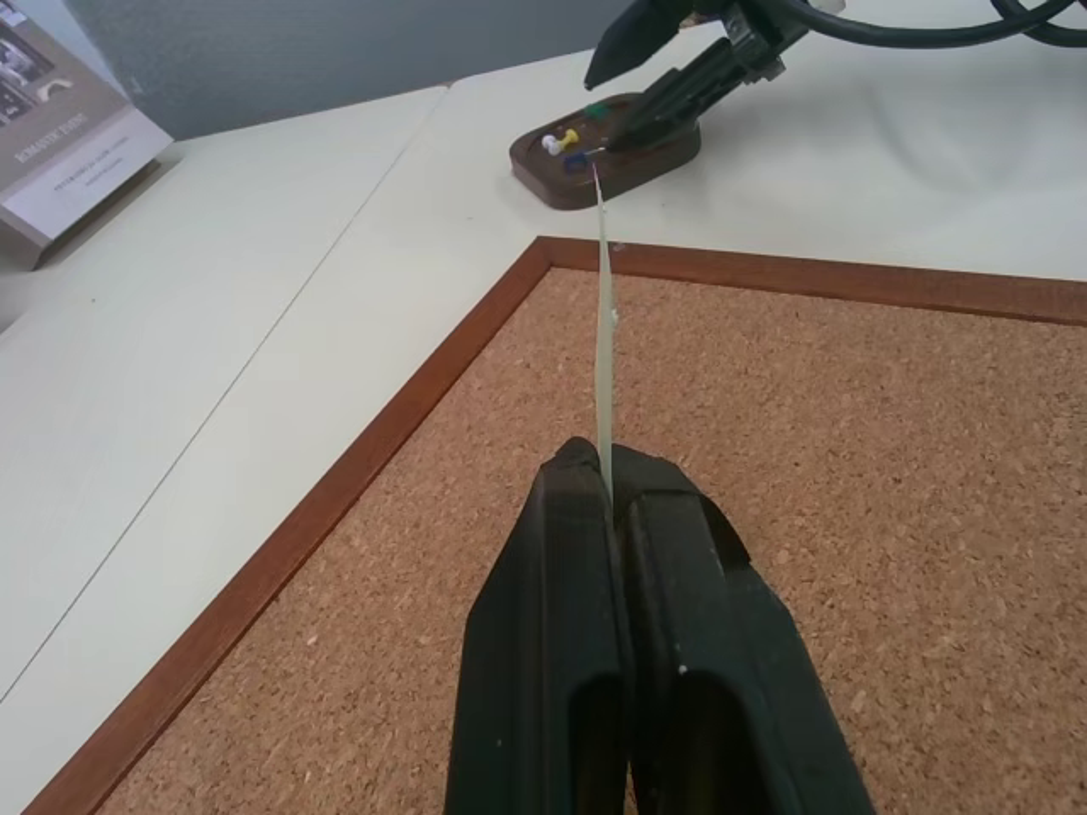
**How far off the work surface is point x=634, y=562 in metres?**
0.097

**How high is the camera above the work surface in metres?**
0.157

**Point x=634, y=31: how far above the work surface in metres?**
0.055

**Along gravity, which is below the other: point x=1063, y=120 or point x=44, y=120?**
point x=1063, y=120

